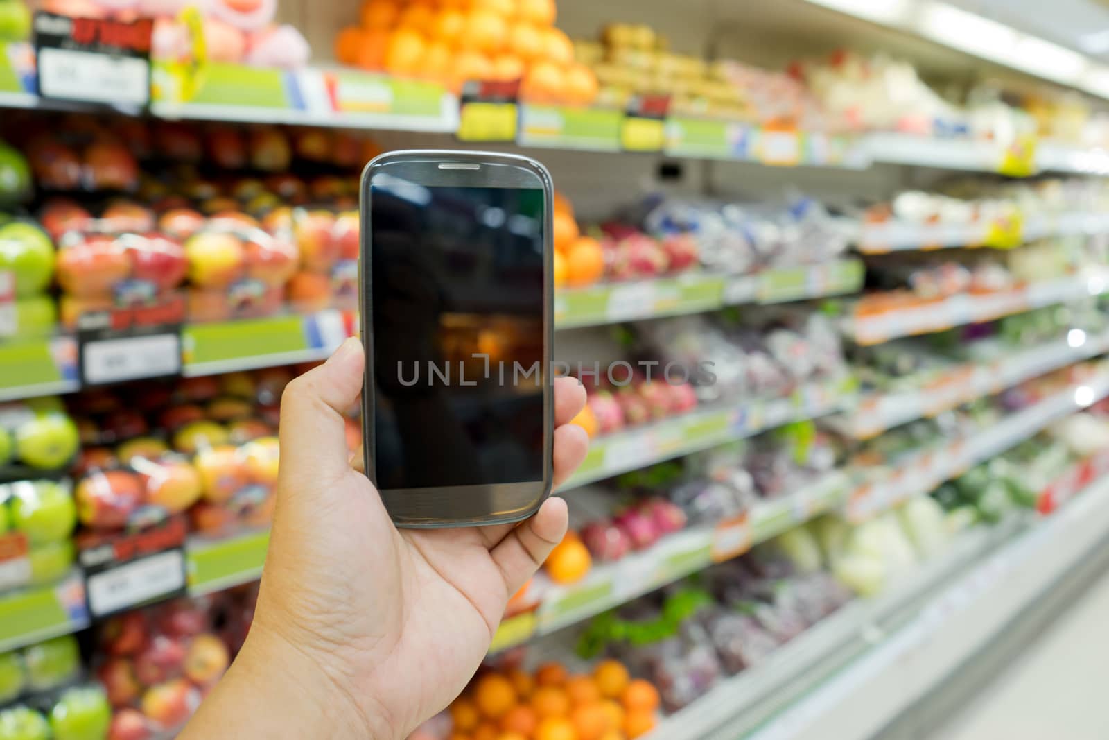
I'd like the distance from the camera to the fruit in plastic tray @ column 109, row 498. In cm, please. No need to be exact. Estimated at 109 cm.
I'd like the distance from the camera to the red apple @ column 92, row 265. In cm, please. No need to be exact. Estimated at 105 cm.
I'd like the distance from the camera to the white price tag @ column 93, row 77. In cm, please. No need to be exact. Estimated at 100 cm.
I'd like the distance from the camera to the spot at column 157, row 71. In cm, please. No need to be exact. Estimated at 104 cm.
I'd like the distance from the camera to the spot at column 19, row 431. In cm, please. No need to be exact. Estimated at 106 cm.
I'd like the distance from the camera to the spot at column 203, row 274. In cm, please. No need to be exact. Estimated at 112 cm.
